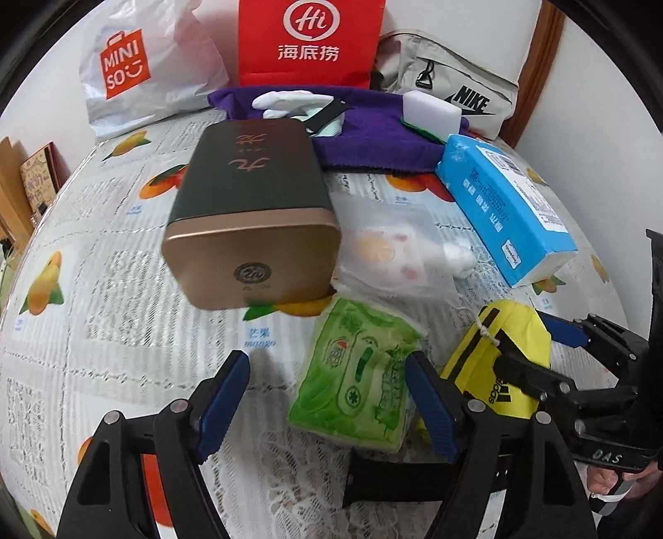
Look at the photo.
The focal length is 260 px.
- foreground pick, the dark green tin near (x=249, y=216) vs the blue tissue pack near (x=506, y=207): the dark green tin
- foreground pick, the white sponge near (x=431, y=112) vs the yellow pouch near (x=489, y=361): the yellow pouch
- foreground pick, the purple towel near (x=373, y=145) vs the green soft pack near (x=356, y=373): the green soft pack
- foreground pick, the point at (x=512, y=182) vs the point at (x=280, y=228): the point at (x=280, y=228)
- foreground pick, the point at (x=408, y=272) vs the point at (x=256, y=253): the point at (x=256, y=253)
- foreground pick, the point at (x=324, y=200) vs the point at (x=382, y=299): the point at (x=324, y=200)
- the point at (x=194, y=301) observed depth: 126 mm
